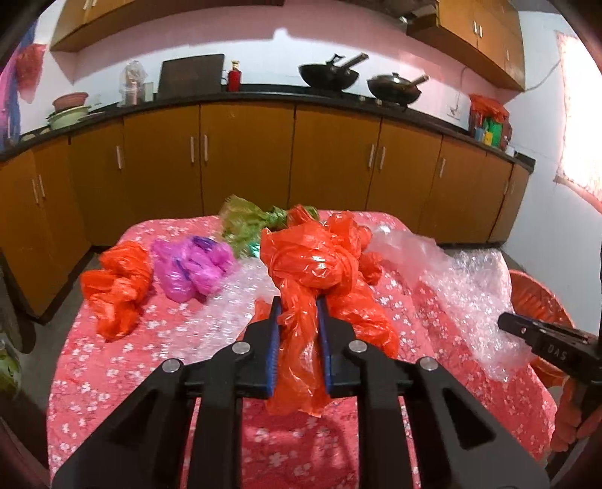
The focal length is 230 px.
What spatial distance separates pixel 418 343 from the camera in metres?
0.21

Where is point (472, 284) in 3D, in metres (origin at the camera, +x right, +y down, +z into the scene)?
(0.181, 0.042, 0.194)

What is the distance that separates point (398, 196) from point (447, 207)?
1.279 ft

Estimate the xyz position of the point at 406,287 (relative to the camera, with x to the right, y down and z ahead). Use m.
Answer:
(0.142, 0.058, 0.286)

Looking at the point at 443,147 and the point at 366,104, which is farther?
the point at 443,147

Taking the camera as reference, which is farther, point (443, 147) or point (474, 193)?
point (474, 193)

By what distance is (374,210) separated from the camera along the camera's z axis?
1.11 m

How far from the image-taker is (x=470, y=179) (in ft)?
3.56

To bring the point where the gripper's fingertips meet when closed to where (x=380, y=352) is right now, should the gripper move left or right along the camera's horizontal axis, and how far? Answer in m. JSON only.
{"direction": "right", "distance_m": 0.028}

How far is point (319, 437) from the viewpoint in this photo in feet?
0.42

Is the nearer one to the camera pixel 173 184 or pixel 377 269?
pixel 377 269

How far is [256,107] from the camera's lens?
30.63 inches

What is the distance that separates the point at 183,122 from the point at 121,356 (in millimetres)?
895

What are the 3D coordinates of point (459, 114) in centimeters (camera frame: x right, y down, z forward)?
(133.6, -109.4, 137.3)

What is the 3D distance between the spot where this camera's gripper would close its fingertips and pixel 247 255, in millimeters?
177

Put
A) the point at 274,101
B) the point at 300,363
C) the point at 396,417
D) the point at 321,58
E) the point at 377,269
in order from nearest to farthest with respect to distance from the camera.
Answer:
the point at 396,417 < the point at 300,363 < the point at 377,269 < the point at 274,101 < the point at 321,58

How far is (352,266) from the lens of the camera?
124 millimetres

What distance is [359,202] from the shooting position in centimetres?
107.1

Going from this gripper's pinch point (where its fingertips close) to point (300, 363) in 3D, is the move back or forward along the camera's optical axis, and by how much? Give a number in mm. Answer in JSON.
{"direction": "back", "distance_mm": 47}

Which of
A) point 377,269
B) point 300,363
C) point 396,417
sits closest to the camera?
point 396,417

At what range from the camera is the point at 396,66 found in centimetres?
116.0

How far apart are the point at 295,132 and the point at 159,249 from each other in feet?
2.55

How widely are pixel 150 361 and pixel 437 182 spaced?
134.1 cm

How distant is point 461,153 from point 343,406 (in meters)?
1.36

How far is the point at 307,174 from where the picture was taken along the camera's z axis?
3.156 feet

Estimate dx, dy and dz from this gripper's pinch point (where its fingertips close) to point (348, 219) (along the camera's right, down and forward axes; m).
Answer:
(0.030, -0.050, 0.012)

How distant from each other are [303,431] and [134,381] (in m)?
0.15
